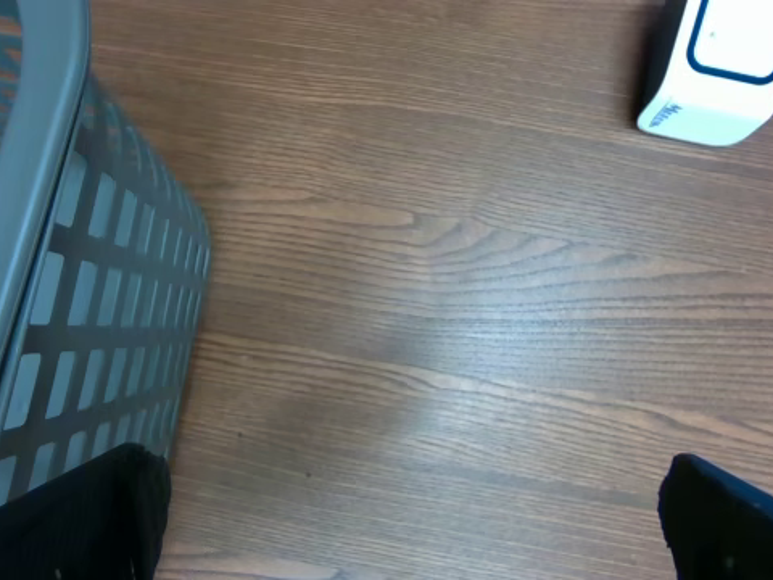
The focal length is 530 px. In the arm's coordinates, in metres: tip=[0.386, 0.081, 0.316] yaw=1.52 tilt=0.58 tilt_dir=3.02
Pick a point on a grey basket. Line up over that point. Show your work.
Grey basket: pixel (94, 247)
Going straight down, the gripper lands at: (389, 382)
Error right in the picture ~ -0.120 m
Error up in the picture ~ 0.063 m
Picture right, in the arm's axes = (cos(yaw), sin(yaw)) = (cos(1.52), sin(1.52)) = (0.051, 0.999)
Picture up, in the arm's axes = (-sin(yaw), cos(yaw)) = (-0.999, 0.051)
Move = error right * picture right + error up * picture up = -0.120 * (0.051, 0.999) + 0.063 * (-0.999, 0.051) = (-0.069, -0.117) m
Goal = tip + move = (0.386, 0.081) + (-0.069, -0.117) = (0.317, -0.036) m
Distance to move = sqrt((-0.069)**2 + (-0.117)**2) = 0.136 m
Lined up already (within 0.02 m)? 0.136 >= 0.02, so no
